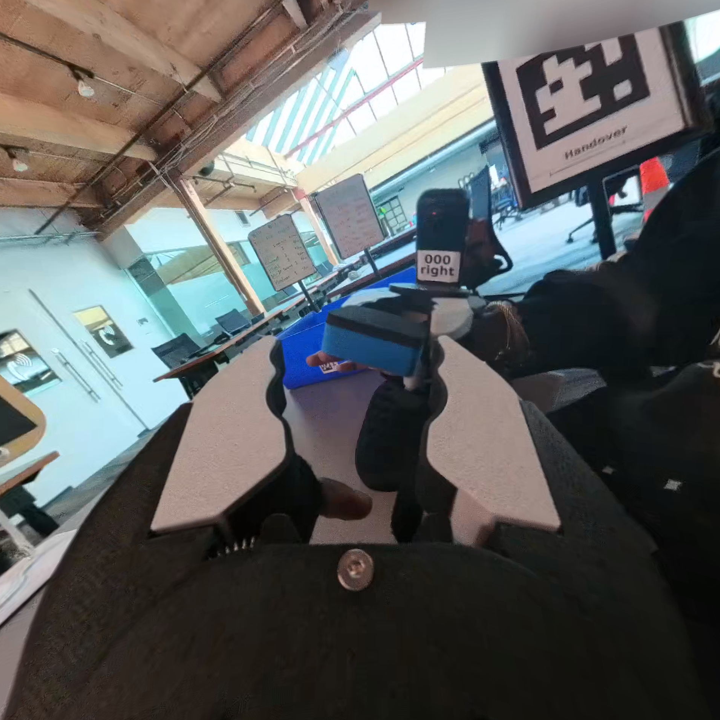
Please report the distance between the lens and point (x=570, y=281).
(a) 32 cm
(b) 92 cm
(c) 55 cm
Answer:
(a)
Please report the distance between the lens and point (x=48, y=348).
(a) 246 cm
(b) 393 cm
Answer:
(b)
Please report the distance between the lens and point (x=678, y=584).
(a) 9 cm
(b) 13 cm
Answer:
(b)
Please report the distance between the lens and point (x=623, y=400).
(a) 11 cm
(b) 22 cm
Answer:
(b)
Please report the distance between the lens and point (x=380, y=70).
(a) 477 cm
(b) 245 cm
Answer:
(a)
